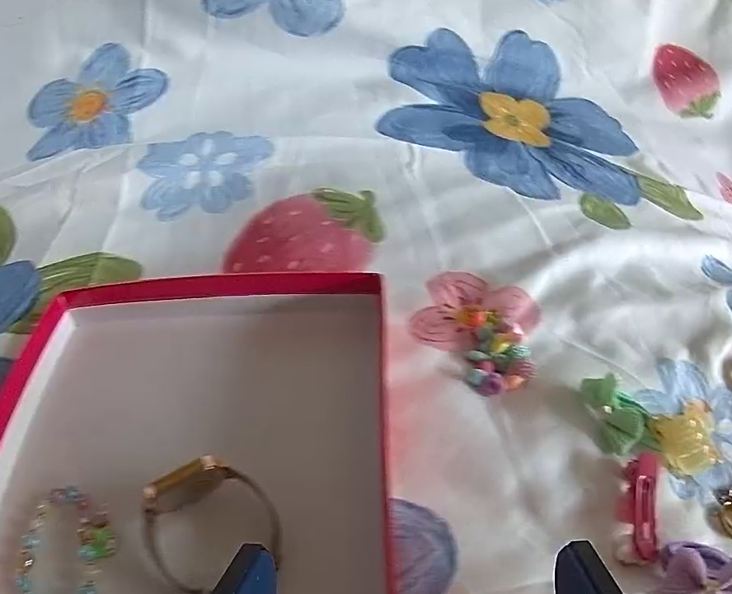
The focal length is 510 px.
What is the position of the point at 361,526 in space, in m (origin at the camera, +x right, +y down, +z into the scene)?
(-0.003, 0.096, 0.200)

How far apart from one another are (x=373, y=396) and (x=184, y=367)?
108 millimetres

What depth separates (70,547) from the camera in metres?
0.19

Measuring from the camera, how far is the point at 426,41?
1.618 feet

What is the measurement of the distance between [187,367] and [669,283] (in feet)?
1.13

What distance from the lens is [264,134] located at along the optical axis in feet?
1.45

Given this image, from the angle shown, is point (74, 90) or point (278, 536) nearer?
point (278, 536)

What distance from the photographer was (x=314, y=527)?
0.20 m

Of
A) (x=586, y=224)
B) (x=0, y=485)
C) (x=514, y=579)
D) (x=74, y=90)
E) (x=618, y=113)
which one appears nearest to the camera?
(x=514, y=579)

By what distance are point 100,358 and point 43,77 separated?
1.143ft

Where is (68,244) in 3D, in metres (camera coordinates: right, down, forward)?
(-0.231, -0.054, 0.351)

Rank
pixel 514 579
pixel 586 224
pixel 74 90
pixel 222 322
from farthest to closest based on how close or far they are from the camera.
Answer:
pixel 74 90
pixel 586 224
pixel 222 322
pixel 514 579

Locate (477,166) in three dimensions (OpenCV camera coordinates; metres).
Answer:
(0.097, -0.122, 0.446)

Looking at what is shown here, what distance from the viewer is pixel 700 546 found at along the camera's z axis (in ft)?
0.59

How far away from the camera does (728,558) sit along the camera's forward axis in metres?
0.17

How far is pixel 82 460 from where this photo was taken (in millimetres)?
225

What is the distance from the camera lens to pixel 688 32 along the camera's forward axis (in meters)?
0.52

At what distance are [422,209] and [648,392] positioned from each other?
0.21m

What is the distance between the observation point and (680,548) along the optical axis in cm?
17.5

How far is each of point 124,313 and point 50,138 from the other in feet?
0.84

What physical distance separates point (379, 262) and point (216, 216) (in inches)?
5.57

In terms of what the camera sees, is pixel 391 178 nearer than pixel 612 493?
No
